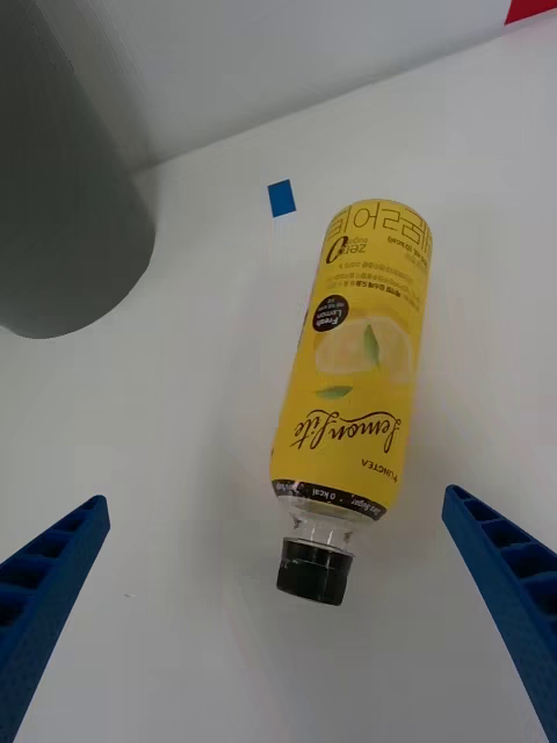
Set the gripper width for the bottle at pixel <360, 373>: how wide is it? Answer in mm. Roughly is fine.
=> 60 millimetres
Guess the length of the bottle at pixel <360, 373>. Answer in mm. Roughly is fine.
=> 204 millimetres
